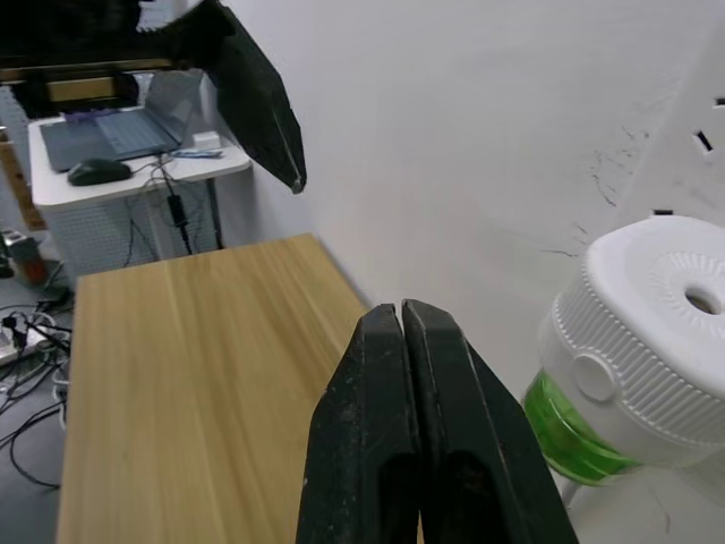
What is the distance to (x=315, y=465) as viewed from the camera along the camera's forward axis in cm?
5.9

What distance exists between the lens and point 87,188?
0.95m

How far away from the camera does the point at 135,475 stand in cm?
33.3

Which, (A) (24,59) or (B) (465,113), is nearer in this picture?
(A) (24,59)

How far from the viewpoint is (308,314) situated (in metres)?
0.50

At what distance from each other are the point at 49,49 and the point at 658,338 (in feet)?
0.65

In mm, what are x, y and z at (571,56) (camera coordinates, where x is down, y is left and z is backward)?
(-102, -100, -210)

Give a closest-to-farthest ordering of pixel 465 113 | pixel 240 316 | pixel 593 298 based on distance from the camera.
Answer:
pixel 593 298
pixel 465 113
pixel 240 316

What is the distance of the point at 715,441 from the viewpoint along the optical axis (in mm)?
104

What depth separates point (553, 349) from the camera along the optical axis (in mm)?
129

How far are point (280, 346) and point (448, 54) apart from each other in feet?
1.01

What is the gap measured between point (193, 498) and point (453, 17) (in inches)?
14.90

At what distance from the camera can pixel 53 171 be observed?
39.78 inches

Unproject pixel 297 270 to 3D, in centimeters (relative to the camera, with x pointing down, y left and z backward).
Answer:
(0.3, 8.4, -56.5)

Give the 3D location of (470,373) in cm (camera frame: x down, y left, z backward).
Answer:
(1.7, -1.7, -7.1)

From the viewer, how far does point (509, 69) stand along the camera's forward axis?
247 millimetres

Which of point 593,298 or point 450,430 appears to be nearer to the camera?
point 450,430

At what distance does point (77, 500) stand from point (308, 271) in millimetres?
328

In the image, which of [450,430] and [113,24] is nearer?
[450,430]

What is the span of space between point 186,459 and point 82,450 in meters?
0.09

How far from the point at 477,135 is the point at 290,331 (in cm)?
28.6

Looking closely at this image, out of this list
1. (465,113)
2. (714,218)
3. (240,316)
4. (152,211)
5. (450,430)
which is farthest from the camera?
(152,211)

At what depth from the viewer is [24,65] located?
14.2 centimetres
